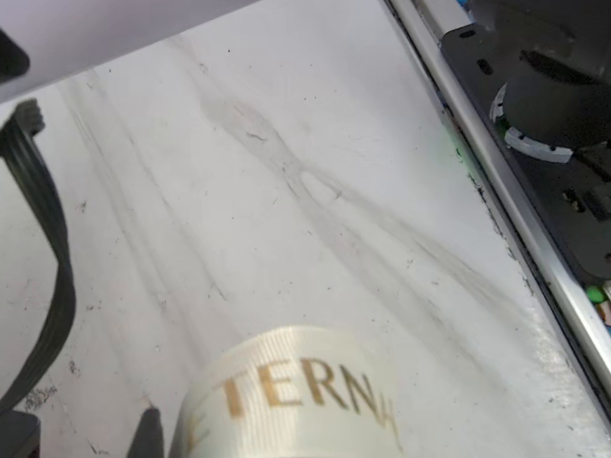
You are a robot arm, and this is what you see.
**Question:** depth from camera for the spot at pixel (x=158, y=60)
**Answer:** 0.441 m.

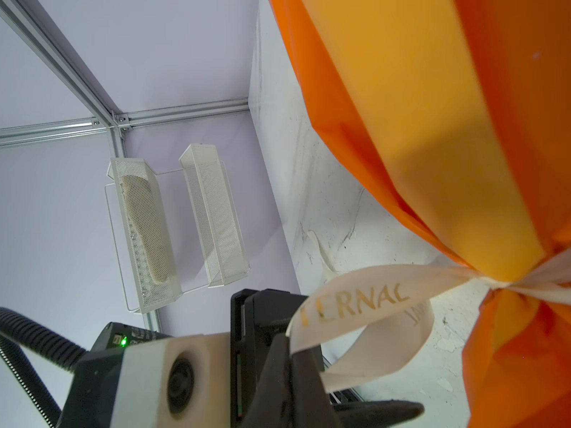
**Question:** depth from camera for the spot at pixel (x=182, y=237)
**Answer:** 0.678 m.

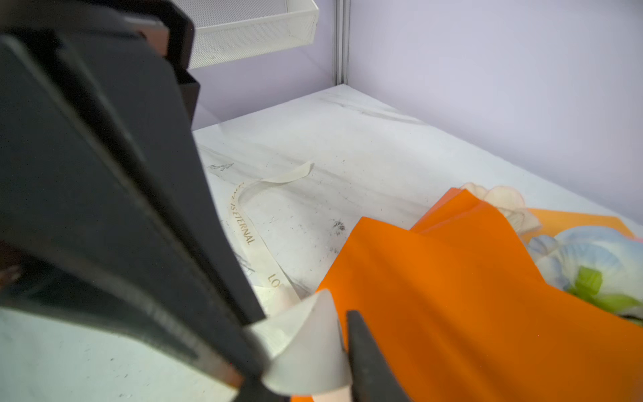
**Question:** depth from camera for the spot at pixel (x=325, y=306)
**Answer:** 0.070 m.

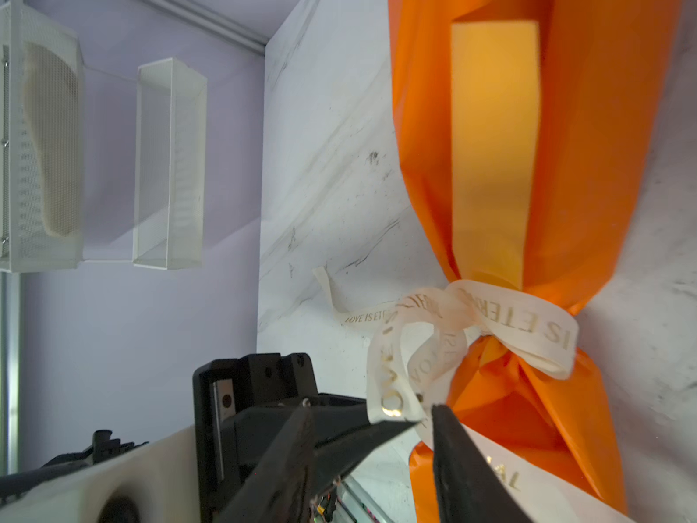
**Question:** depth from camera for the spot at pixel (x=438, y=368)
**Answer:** 0.140 m.

